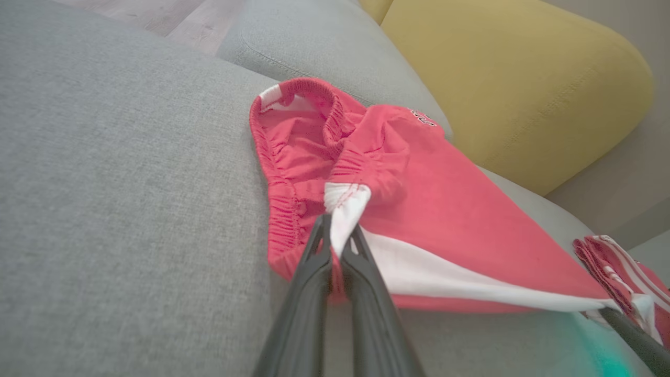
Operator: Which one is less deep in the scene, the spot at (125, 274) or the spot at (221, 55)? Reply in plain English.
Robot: Checking the spot at (125, 274) against the spot at (221, 55), the one with less depth is the spot at (125, 274).
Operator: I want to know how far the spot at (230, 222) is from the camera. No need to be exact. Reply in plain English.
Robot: Relative to the camera, the spot at (230, 222) sits at a depth of 15 centimetres.
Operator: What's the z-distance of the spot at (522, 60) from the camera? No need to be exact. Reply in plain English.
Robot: In this image, the depth of the spot at (522, 60) is roughly 57 centimetres.
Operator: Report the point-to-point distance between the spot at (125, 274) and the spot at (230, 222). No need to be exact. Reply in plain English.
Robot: Going straight from the spot at (125, 274) to the spot at (230, 222) covers 5 centimetres.
